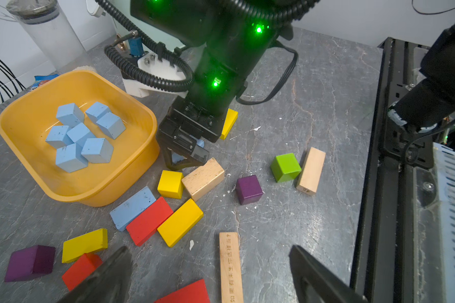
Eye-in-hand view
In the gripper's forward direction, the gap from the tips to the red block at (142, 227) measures 0.10 m.
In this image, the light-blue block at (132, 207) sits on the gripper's left.
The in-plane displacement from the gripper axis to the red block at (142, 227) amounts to 0.09 m left and 0.10 m down.
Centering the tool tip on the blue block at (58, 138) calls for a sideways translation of 0.25 m left.
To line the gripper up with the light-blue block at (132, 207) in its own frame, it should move 0.11 m left and 0.09 m down.
